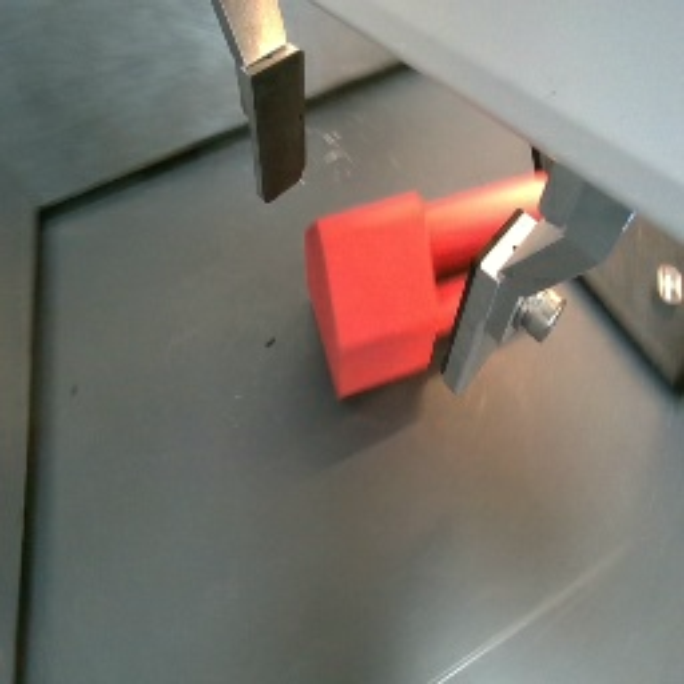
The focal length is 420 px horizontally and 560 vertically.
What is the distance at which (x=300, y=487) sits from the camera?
0.536 feet

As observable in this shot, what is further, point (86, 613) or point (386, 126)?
point (386, 126)

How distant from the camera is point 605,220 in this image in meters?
0.08

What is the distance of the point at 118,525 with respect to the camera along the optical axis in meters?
0.16

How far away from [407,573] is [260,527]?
0.181 ft

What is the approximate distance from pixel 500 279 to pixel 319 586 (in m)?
0.10

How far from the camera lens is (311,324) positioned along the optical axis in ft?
0.66

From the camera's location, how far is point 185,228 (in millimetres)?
240

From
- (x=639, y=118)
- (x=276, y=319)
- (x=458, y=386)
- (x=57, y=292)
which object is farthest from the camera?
(x=57, y=292)

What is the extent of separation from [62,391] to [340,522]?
0.14 meters

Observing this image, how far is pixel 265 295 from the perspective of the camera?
0.21 meters

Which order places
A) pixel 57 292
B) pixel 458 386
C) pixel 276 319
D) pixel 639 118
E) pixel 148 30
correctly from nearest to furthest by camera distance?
pixel 639 118
pixel 458 386
pixel 276 319
pixel 57 292
pixel 148 30

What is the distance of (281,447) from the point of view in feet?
0.56

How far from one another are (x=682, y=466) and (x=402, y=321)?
11.2 centimetres

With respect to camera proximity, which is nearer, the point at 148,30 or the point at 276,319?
the point at 276,319

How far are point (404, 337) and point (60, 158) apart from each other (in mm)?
226

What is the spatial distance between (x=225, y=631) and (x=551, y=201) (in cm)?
13.9

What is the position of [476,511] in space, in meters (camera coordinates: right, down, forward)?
(0.053, 0.046, 0.154)

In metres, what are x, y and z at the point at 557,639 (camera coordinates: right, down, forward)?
(0.072, 0.071, 0.133)

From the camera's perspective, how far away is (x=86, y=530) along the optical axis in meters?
0.16

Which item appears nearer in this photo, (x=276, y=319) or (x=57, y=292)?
(x=276, y=319)

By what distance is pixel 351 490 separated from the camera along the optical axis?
16.2cm

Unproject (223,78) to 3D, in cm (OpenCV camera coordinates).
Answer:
(-7.0, -12.7, 26.3)
